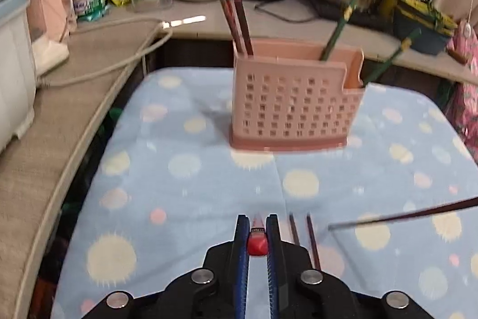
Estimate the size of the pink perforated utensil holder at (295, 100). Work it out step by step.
Real span ~ 15.6 cm
Opposite edges: (295, 150), (301, 41)
Apparent span = sqrt((301 - 295)**2 + (150 - 41)**2) = 109 px
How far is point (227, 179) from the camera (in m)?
0.360
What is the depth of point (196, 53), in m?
0.683
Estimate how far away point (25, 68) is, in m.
0.243
